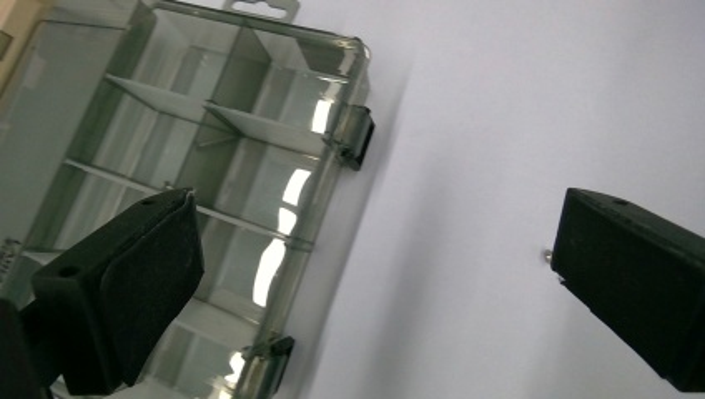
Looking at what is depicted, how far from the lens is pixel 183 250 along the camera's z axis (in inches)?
3.28

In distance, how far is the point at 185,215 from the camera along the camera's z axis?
3.30 inches

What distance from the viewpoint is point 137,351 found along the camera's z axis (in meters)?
0.07

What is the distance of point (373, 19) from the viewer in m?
0.21

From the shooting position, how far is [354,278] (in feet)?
0.60

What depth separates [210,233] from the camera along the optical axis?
0.20 meters

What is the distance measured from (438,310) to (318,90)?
0.14 meters

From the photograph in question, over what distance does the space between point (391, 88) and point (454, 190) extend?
67 mm

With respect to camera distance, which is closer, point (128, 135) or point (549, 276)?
point (549, 276)

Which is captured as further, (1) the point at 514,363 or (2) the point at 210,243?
(2) the point at 210,243

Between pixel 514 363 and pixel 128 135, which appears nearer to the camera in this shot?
pixel 514 363

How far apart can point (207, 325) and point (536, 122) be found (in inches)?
7.43

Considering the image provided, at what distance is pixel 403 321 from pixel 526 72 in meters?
0.14

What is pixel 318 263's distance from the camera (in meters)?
0.19

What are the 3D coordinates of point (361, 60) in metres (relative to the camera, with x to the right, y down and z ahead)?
(0.005, -0.063, 0.164)

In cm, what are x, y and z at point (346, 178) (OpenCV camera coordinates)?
(-0.2, -1.1, 19.5)

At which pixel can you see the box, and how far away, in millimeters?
(223, 167), 199 millimeters

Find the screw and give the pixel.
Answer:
[549, 255]

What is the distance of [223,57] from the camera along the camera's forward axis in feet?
0.73
